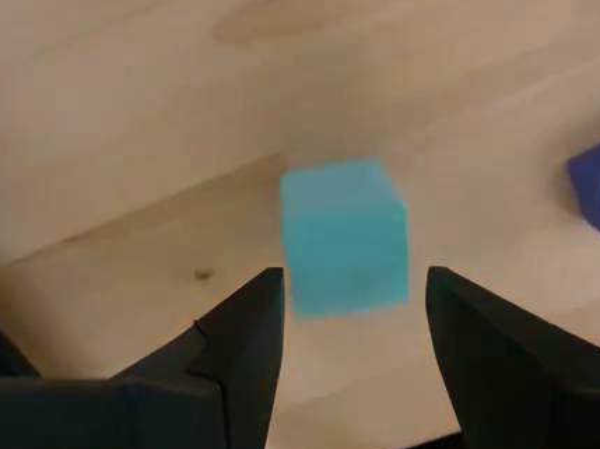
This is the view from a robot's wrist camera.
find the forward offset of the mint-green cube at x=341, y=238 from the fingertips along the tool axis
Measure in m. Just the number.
0.013
